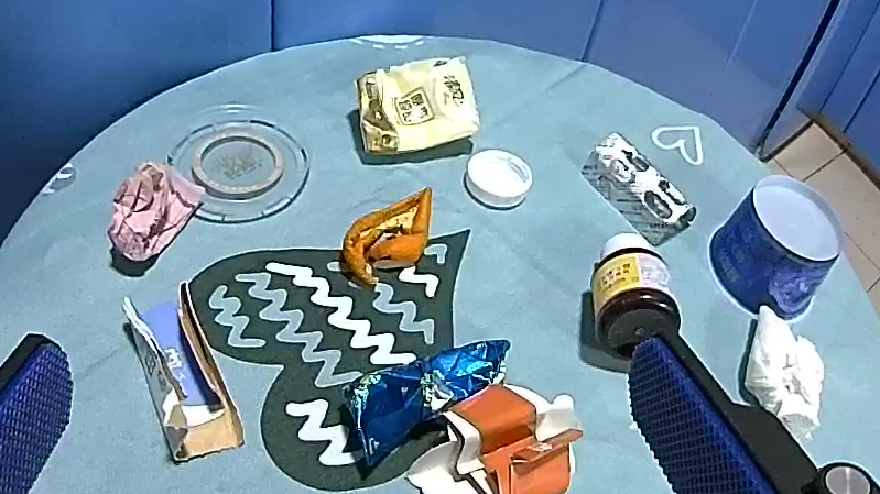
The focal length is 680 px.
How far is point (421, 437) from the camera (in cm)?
28.8
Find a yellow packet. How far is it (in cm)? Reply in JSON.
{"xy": [417, 108], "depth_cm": 42.2}
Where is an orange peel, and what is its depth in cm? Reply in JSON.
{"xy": [388, 233], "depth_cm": 37.2}
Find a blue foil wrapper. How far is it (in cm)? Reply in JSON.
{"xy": [423, 398], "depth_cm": 27.9}
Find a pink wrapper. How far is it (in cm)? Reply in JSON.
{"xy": [150, 208], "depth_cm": 35.2}
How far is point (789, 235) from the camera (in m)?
0.324
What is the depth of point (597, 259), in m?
0.372
